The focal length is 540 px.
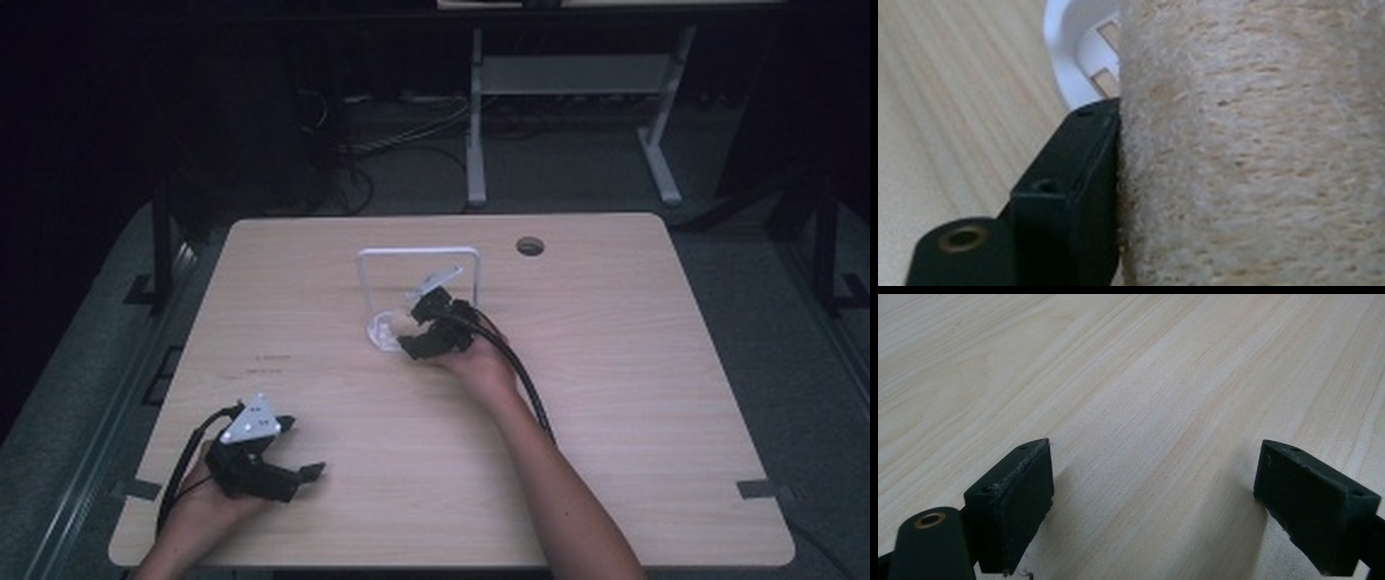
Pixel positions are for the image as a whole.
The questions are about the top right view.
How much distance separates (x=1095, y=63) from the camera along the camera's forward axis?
0.449 feet

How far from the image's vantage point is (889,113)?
14.0 cm

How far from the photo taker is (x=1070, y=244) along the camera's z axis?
6.8 centimetres

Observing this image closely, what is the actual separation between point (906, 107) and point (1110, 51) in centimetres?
5.1

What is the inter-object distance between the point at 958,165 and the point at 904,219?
16 mm

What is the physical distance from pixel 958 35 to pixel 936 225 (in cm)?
5.0

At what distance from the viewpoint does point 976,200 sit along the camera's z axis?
13.0 centimetres

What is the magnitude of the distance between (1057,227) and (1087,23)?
7.8 cm

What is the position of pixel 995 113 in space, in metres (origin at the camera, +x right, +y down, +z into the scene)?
(-0.032, -0.008, 0.137)

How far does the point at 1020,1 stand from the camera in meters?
0.149

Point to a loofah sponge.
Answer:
(1269,162)

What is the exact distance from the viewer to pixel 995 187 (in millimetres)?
130

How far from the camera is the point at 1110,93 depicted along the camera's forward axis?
13.4 cm

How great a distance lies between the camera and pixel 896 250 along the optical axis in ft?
0.418

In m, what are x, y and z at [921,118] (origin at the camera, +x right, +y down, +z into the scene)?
(-0.050, -0.006, 0.139)
